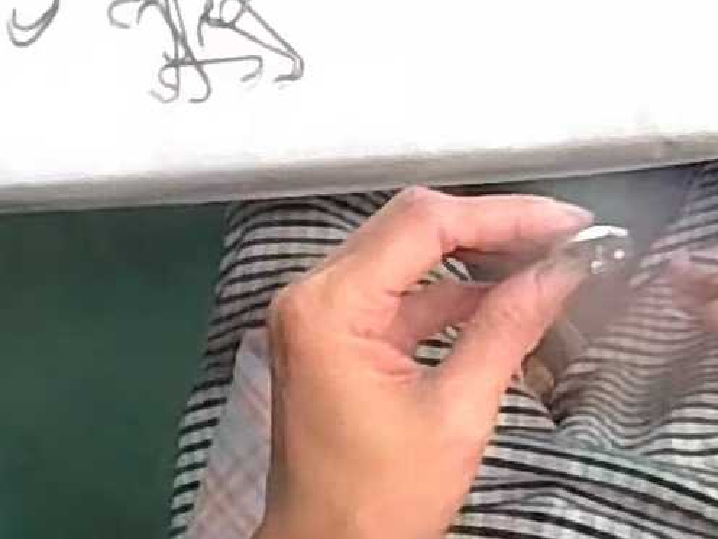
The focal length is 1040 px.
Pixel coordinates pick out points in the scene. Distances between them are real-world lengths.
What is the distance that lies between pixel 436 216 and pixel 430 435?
0.190 feet

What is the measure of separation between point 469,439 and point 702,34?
7.16 inches

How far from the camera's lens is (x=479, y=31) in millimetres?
379

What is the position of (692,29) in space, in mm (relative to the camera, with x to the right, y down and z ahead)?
(118, -86, 371)

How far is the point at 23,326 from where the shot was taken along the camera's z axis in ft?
3.88

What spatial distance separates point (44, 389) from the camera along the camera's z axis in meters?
1.20

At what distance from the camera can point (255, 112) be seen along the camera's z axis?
38.7cm

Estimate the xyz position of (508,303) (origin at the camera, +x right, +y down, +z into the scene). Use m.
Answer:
(0.041, 0.009, 0.295)

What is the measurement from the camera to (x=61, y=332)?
1175mm

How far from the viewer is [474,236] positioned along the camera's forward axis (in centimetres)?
28.6

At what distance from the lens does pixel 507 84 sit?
38.0 centimetres

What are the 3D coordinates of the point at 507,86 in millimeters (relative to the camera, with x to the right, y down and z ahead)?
(54, -68, 380)

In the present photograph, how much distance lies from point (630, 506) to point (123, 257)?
799 mm

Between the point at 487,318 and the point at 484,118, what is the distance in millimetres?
112

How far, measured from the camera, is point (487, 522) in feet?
1.38

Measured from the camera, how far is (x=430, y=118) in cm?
38.3
